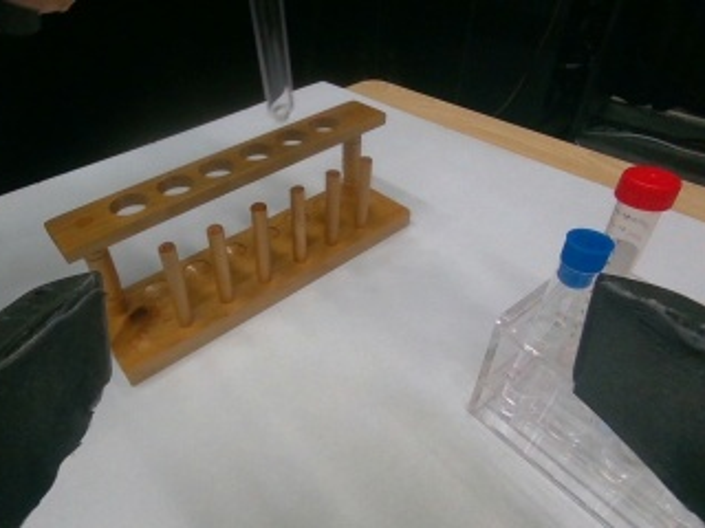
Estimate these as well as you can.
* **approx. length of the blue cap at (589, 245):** 2 centimeters
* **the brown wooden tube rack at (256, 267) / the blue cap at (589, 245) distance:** 19 centimeters
